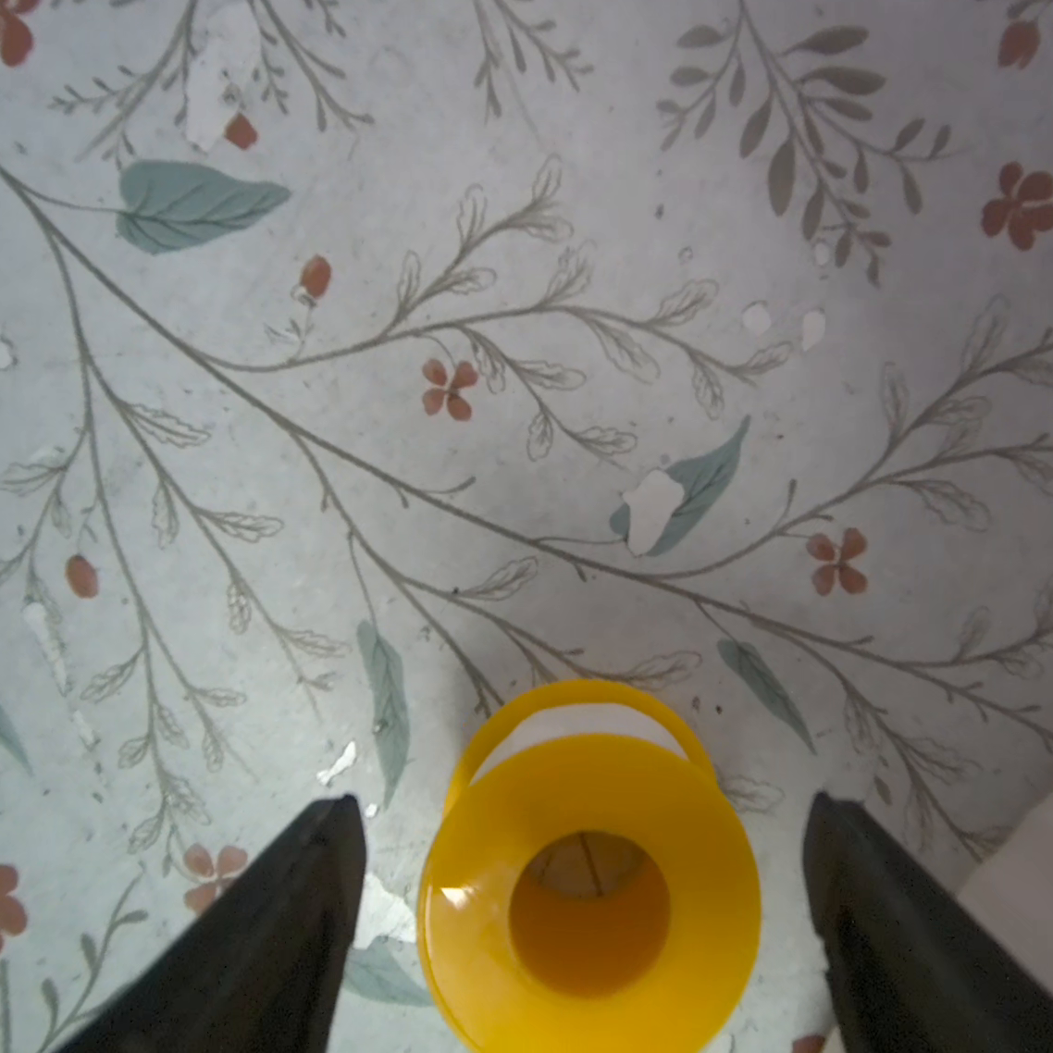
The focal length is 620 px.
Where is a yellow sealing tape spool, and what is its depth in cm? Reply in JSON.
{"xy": [616, 970], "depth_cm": 11.1}
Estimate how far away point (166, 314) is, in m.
0.123
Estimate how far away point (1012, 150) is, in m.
0.132
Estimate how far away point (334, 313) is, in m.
0.125
